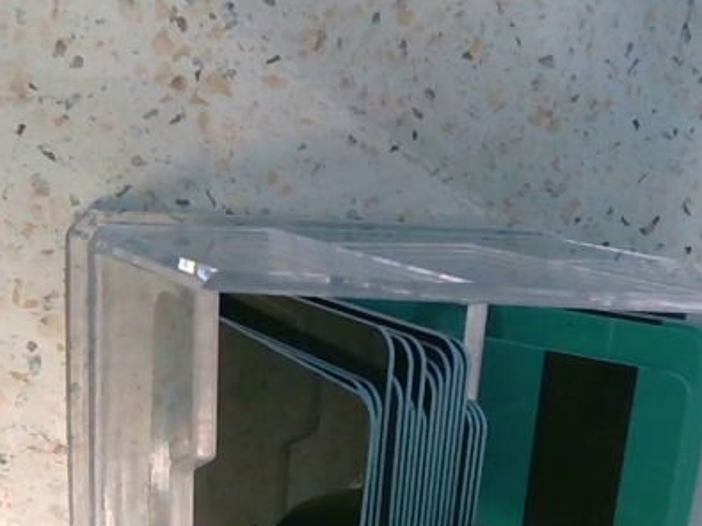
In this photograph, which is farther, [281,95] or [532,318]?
[281,95]

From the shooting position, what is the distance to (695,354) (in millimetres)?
85

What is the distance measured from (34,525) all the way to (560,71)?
134mm

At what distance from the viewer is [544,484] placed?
3.71 inches

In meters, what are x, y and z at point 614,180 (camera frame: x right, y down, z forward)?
(0.057, -0.018, 0.151)

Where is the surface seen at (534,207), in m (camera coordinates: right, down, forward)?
(0.038, -0.012, 0.146)

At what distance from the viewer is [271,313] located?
0.296 ft

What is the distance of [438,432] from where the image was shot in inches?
3.19

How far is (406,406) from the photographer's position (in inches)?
3.07

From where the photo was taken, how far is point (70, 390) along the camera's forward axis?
123 millimetres

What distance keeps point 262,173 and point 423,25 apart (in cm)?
4.1

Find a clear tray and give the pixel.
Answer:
[143, 386]

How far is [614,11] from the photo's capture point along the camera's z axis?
0.14 metres

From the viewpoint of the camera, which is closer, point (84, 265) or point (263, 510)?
point (263, 510)

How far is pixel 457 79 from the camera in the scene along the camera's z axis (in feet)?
0.45

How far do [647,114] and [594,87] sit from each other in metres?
0.01

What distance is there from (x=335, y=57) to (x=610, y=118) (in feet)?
0.20

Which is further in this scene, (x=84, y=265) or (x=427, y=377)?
(x=84, y=265)
